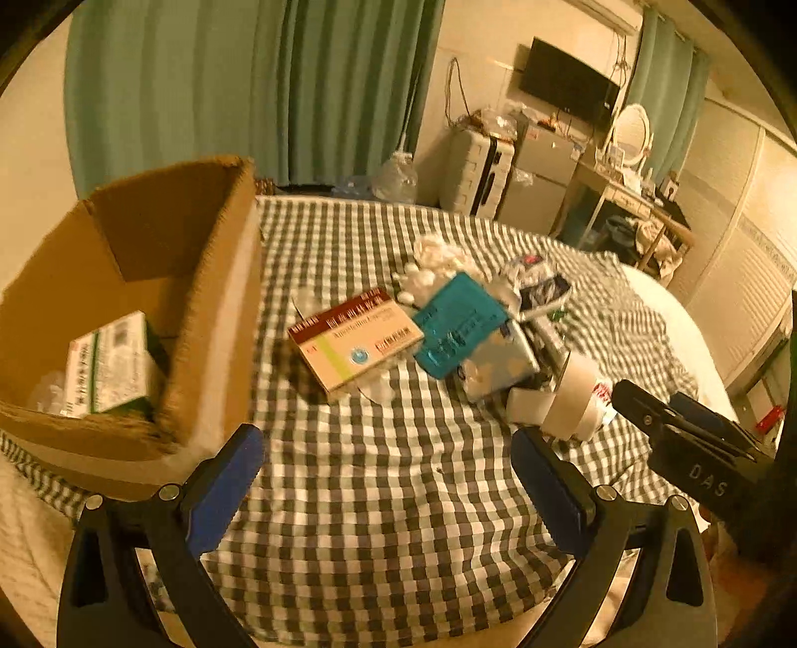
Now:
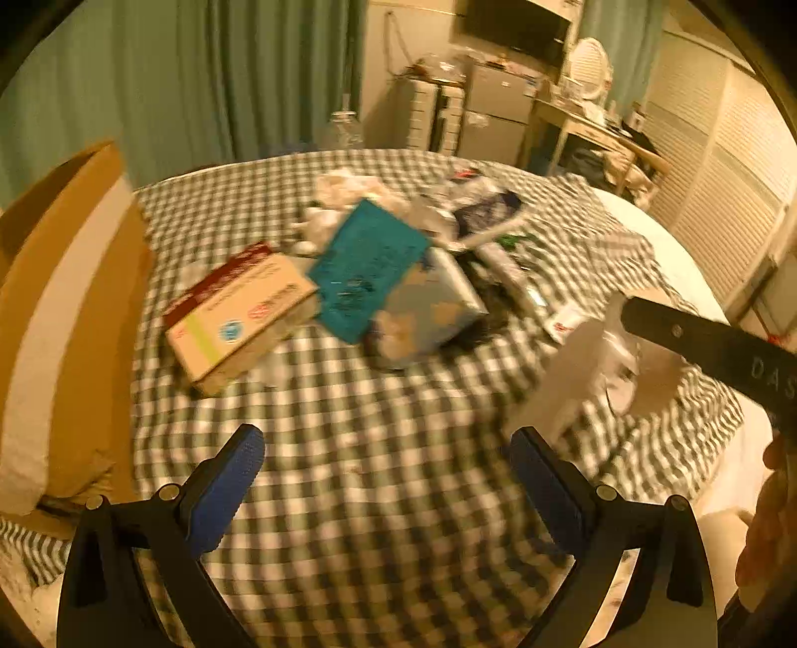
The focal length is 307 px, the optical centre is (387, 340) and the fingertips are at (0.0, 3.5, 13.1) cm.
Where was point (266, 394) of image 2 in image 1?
[373, 408]
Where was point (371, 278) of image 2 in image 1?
[464, 334]
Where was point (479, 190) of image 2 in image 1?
[540, 273]
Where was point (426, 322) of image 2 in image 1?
[501, 372]
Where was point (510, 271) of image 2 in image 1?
[554, 340]
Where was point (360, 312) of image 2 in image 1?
[450, 357]
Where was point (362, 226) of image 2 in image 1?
[458, 292]
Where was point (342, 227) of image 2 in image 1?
[442, 289]
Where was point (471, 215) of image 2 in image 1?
[533, 293]
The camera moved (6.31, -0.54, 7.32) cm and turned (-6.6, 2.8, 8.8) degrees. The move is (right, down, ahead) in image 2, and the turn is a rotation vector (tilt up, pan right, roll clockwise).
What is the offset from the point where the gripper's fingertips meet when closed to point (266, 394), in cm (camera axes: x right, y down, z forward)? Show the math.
In image 1: (373, 408)
Lens distortion: too large to triangulate
Depth ≈ 18.9 cm
Right of the camera ≈ -8.0 cm
Down from the camera ≈ 3.5 cm
Offset = (right, down, depth) − fingertips = (-8.0, 3.5, 18.9) − (0.0, 3.5, 13.1) = (-8.0, 0.0, 5.8) cm
Would the fingertips close on that exact spot? no
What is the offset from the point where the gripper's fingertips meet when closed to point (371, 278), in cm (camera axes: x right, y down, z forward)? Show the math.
In image 1: (464, 334)
Lens distortion: small
Without the rotation = (464, 334) rotated by (6.6, -2.8, -8.8) degrees = (445, 288)
Disparity in x = 445 − 371 = 74 px
Pixels from centre = 445 − 387 = 58 px
Depth = (focal length × move right − pixels from centre × move ahead) ÷ disparity = (307 × 6.31 − 58 × 7.32) ÷ 74 = (1937.17 − 424.56) ÷ 74 = 1512.61 ÷ 74 = 20.4 cm
Right of the camera = (x − centre x) × depth ÷ focal length = (371 − 387) × 20.4 ÷ 307 = -1.1 cm
Down from the camera = (y − centre y) × depth ÷ focal length = (278 − 340) × 20.4 ÷ 307 = -4.1 cm
Offset = (right, down, depth) − fingertips = (-1.1, -4.1, 20.4) − (0.0, 3.5, 13.1) = (-1.1, -7.6, 7.3) cm
Would the fingertips close on that exact spot? no
